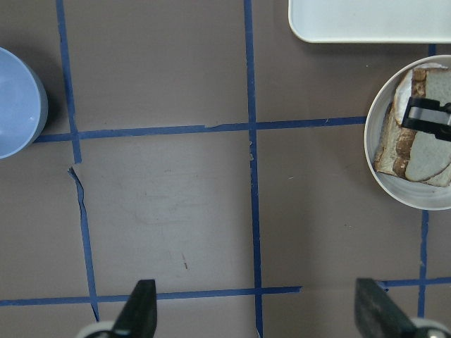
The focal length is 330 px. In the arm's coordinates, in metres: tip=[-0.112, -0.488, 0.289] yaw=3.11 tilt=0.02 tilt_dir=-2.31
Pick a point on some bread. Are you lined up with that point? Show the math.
Bread: pixel (411, 155)
Spot straight below the gripper: (235, 190)
Offset right in the picture ≈ 0.215 m
Offset up in the picture ≈ 0.048 m
Picture right, in the arm's axes = (cos(yaw), sin(yaw)) = (cos(3.11), sin(3.11)) = (-1.000, 0.032)
Picture up, in the arm's axes = (-sin(yaw), cos(yaw)) = (-0.032, -1.000)
Move = offset right × picture right + offset up × picture up = 0.215 × (-1.000, 0.032) + 0.048 × (-0.032, -1.000) = (-0.217, -0.041) m
Target = tip + move = (-0.112, -0.488) + (-0.217, -0.041) = (-0.329, -0.529) m
Distance to move = √((-0.217)² + (-0.041)²) = 0.221 m
Lined up (within 0.02 m)? 0.221 ≥ 0.02, so no
